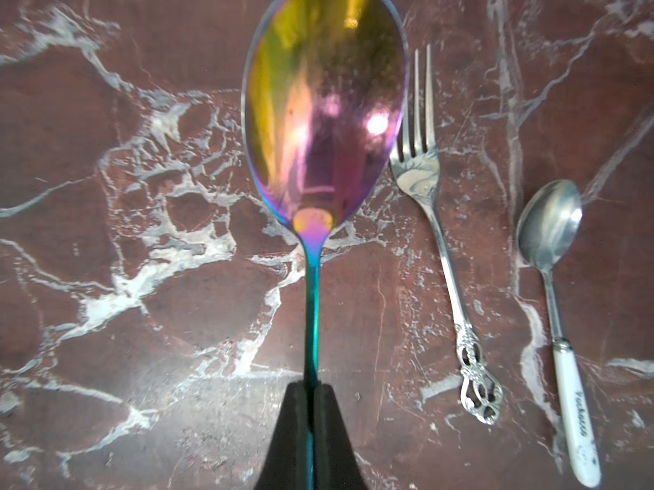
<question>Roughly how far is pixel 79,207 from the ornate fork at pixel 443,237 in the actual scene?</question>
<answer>20.3cm</answer>
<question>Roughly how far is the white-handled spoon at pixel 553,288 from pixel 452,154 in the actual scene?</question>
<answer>10.1cm</answer>
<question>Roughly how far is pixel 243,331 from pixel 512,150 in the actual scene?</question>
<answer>18.5cm</answer>
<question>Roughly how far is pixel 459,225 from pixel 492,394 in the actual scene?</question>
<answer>10.3cm</answer>
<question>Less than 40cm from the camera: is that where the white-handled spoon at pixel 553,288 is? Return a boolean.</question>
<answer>true</answer>
